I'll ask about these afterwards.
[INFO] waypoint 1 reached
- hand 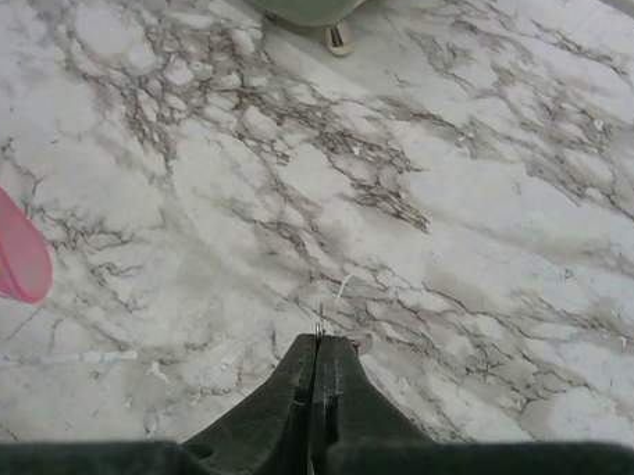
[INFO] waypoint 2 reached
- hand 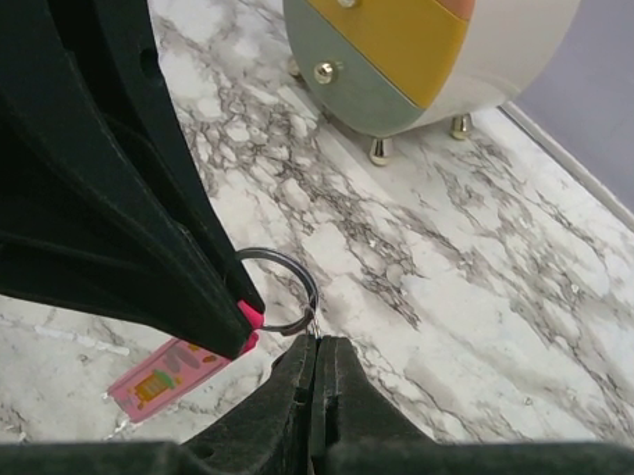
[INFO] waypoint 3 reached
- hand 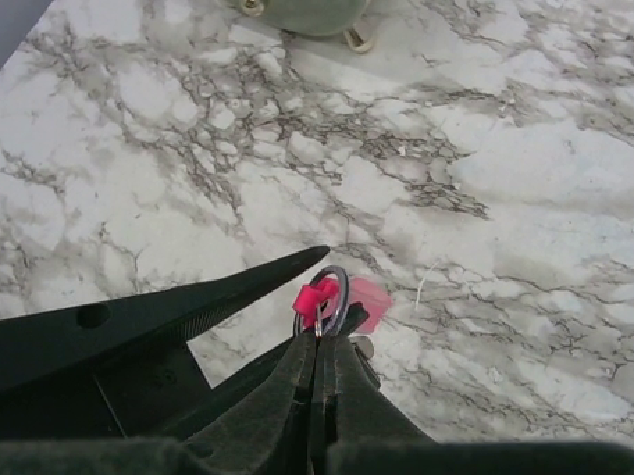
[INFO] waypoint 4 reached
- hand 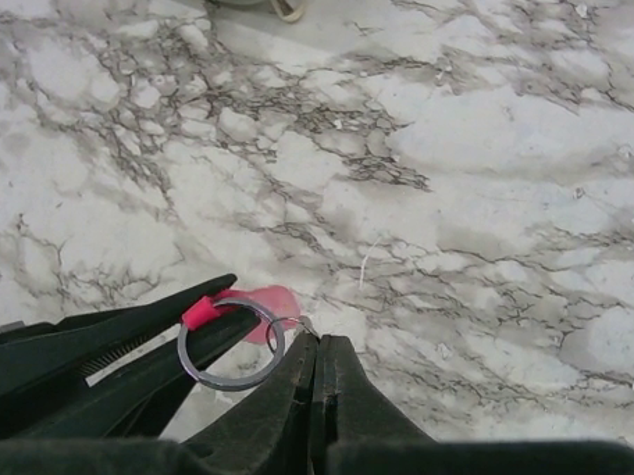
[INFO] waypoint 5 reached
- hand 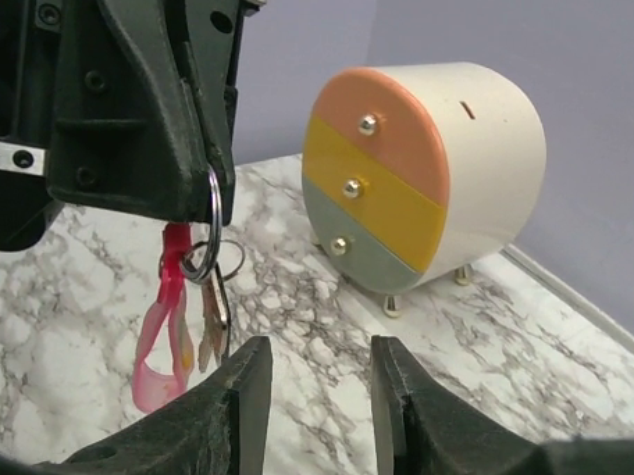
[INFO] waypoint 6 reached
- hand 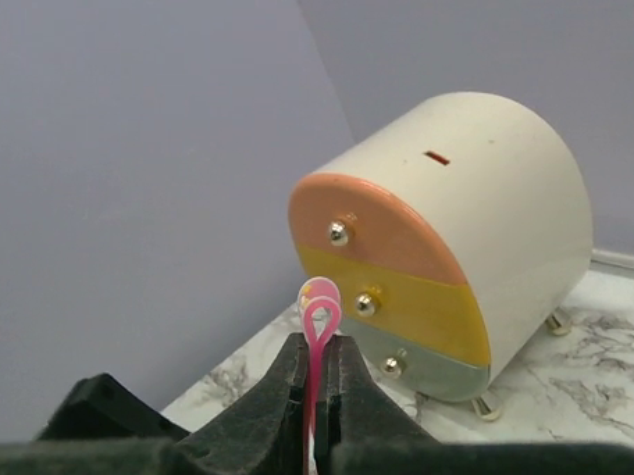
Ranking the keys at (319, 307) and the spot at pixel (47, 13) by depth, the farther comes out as the spot at pixel (47, 13).
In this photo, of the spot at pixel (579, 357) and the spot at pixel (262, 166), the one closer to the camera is the spot at pixel (579, 357).
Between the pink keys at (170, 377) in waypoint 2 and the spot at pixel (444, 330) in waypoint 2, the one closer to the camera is the pink keys at (170, 377) in waypoint 2.
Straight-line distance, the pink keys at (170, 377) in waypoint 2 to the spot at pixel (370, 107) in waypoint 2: 379 mm.
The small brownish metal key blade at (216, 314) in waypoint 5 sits 150 mm from the camera.
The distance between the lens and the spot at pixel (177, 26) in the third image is 576 mm.
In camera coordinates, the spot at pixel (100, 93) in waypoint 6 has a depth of 662 mm.
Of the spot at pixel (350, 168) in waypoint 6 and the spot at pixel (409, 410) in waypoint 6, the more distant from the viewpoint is the spot at pixel (409, 410) in waypoint 6.
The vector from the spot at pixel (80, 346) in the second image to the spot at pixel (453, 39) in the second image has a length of 349 mm.
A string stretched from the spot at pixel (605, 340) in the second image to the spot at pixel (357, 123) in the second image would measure 308 mm.
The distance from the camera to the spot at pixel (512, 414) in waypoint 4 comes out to 336 mm.
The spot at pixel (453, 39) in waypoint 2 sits 426 mm from the camera.
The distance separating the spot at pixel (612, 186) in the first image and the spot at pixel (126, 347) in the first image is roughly 377 mm.
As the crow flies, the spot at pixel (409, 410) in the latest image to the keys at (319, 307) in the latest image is 434 mm.
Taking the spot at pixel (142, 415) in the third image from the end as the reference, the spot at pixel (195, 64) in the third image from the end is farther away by 301 mm.
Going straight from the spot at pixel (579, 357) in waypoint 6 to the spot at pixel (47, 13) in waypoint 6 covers 659 mm.
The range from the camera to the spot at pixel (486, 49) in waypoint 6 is 608 mm.
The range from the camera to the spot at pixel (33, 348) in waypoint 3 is 157 mm.
